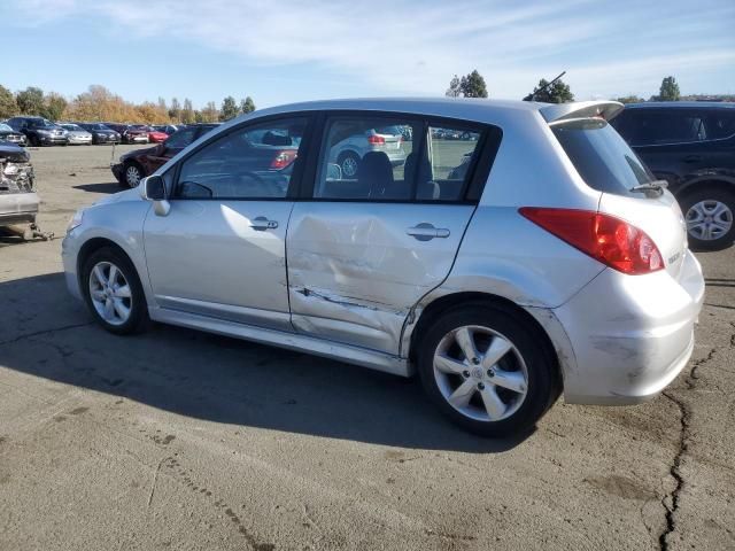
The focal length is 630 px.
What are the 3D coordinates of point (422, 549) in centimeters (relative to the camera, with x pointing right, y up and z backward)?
(22, -109, -251)

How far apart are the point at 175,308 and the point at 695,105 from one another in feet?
22.5

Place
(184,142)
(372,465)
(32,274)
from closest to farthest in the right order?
1. (372,465)
2. (32,274)
3. (184,142)

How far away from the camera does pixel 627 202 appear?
3090 millimetres

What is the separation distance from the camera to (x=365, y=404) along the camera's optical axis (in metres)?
3.77

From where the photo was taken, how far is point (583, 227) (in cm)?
298

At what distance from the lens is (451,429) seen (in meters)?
3.46

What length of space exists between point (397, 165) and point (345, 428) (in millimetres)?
1506

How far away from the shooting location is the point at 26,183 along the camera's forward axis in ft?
25.4

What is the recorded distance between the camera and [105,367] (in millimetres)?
4281

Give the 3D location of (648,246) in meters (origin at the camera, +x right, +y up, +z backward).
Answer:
(1.34, 0.14, -3.01)

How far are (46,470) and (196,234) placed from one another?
1.74 meters

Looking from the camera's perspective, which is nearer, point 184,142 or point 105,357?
point 105,357

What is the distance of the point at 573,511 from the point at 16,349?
396 cm

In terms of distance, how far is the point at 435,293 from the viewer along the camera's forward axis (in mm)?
3328

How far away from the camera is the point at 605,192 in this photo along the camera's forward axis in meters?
3.10

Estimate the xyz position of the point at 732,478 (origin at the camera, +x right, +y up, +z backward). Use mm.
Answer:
(1696, -943, -2938)

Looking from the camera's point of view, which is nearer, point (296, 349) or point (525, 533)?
point (525, 533)

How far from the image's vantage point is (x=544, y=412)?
3.26 metres

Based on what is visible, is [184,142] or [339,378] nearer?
[339,378]

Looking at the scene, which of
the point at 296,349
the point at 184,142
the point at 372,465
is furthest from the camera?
the point at 184,142

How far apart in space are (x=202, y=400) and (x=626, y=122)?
6.71 metres

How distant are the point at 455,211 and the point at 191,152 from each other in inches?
82.1
